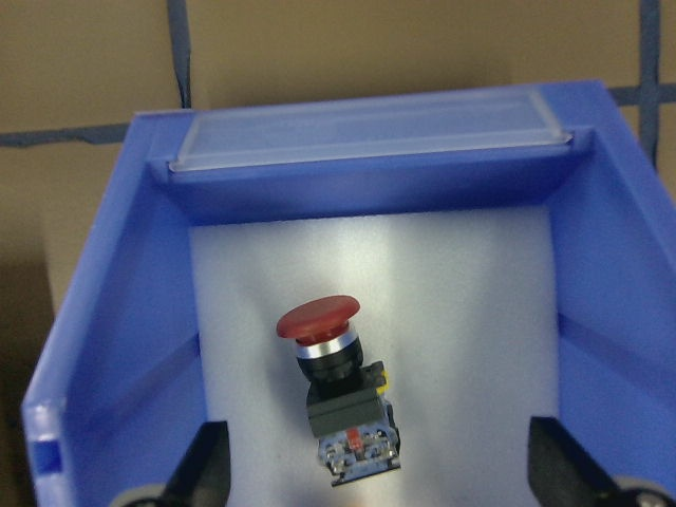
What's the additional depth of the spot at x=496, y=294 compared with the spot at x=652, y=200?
It's 7.4 centimeters deeper.
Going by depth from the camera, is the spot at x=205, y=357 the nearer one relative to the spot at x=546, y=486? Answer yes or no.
no
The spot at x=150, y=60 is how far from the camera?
I'd estimate 25.6 centimeters.
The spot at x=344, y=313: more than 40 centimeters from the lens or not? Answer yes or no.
no
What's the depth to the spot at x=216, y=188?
I'd say 20.6 centimeters.
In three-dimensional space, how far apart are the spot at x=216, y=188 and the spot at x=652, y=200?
About 16.3 centimeters.
